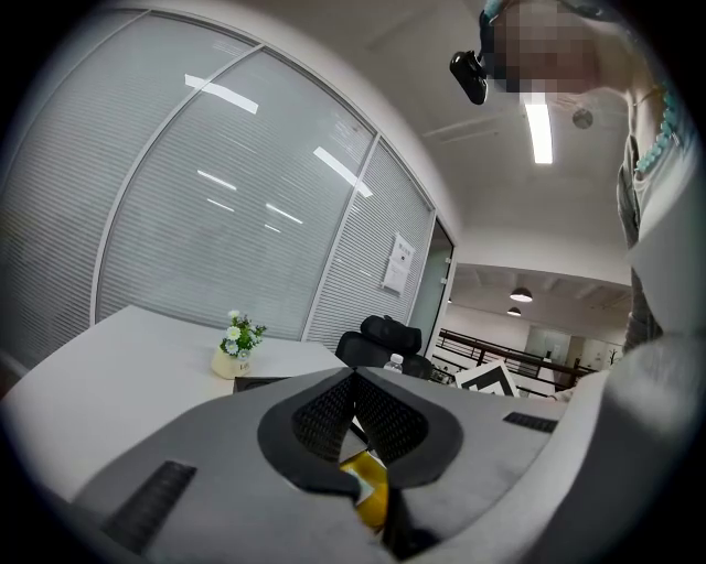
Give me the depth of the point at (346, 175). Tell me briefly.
Depth: 99.8cm.
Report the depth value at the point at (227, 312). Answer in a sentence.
I'd estimate 67.8cm.
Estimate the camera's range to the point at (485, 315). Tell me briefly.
About 417.5cm.
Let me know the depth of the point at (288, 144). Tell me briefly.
Estimated at 72.9cm.
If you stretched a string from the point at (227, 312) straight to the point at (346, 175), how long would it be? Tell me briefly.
Roughly 106.9cm.
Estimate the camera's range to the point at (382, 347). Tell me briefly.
Somewhere near 90.6cm.
